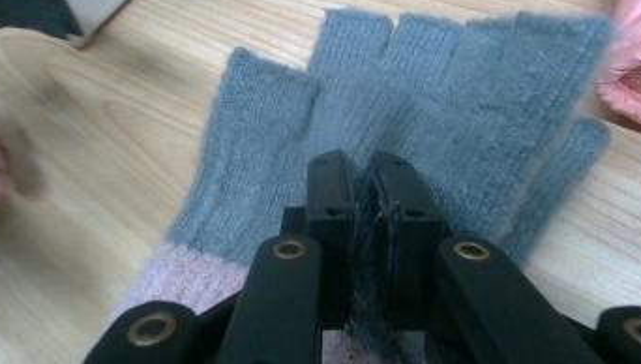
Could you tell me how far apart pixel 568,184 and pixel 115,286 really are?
15.5 cm.

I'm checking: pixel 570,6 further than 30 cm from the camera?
No.

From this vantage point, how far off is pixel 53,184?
17.0 cm.

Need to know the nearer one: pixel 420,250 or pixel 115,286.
Pixel 420,250.

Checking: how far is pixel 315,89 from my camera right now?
11.5 cm.

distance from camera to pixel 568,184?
11.8 cm.

